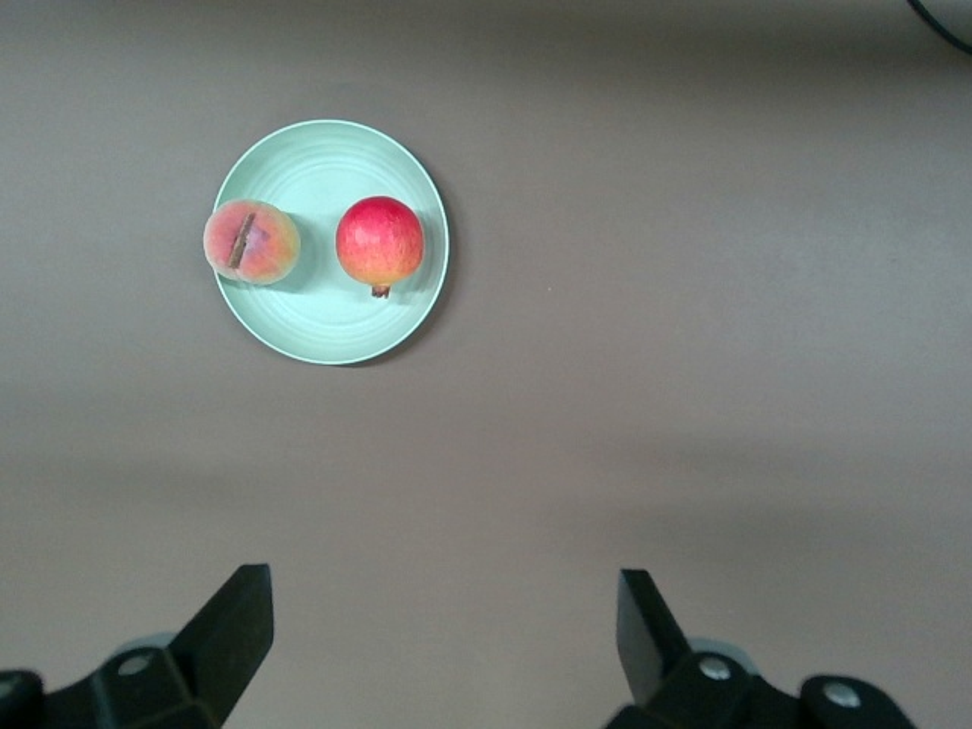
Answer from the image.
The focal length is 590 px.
Prompt: Side of the peach at x=251, y=239 with respect to the end effector: left or right?
Response: left

Prompt: Which way is the pomegranate at x=380, y=243, left or right of the gripper jaws?
Response: left

Prompt: How far in the gripper's pointing direction does the peach at x=251, y=239 lie beyond the fingertips (inches)? Digits only.
Response: 14.5

